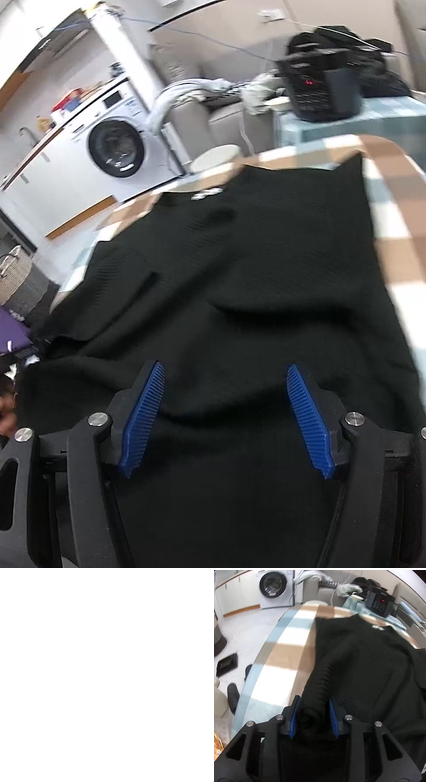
> The surface at [360, 608] vs the sleeve seen at [317, 690]: is the first one farther from the camera?
yep
> Which of the surface at [373, 654] and the surface at [348, 597] is the camera farther from?
surface at [348, 597]
> In three-dimensional space, how far apart are the surface at [296, 672] and the sleeve seen at [317, 690], in inches? No need to be exact. Leave out the unit.
3
> In this picture, how far from the camera is the surface at [296, 672], in inches? No need to be exact. Leave out the unit.
7
> What's the distance to the surface at [257, 642] from the camera position, in inches? No need to be exact. Leave out the unit.
37
> Give me the range from the camera to the surface at [318, 691]. Give it in inches. No need to be exact. Leave out the unit.
4
